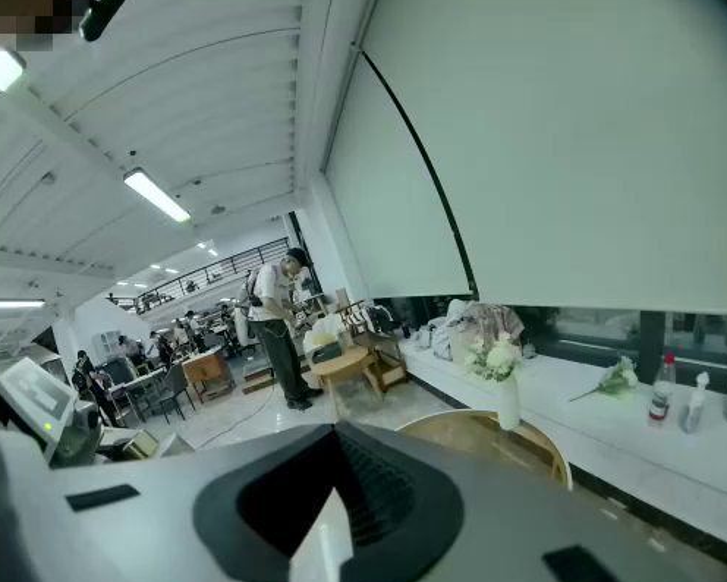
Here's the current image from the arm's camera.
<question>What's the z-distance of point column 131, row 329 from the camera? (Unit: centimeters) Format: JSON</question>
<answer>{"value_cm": 304.3}</answer>
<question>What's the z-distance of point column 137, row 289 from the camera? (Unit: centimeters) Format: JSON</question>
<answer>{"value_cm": 331.5}</answer>
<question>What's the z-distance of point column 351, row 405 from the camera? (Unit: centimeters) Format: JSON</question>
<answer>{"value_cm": 188.1}</answer>
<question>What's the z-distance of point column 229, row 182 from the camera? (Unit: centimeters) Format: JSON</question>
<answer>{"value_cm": 258.6}</answer>
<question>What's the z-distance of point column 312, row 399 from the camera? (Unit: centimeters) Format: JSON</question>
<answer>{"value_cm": 218.8}</answer>
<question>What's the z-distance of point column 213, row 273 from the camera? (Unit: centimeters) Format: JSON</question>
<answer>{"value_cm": 384.4}</answer>
